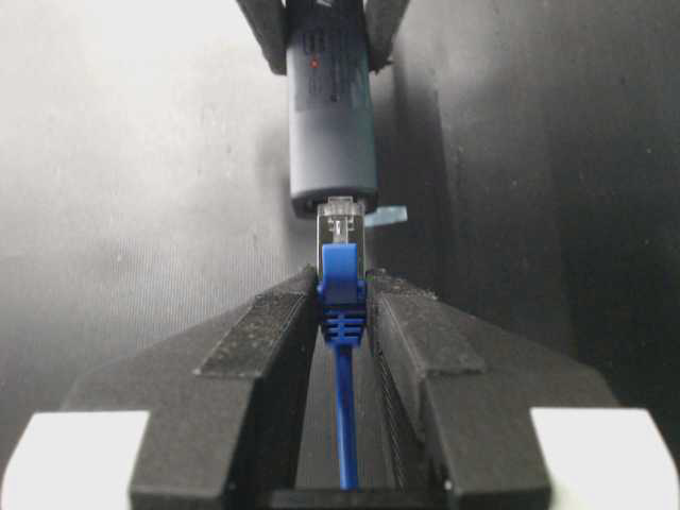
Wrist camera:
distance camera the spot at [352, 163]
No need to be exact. ~0.16 m
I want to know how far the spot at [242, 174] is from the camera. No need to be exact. ~0.24 m
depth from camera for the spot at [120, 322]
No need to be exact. ~0.23 m
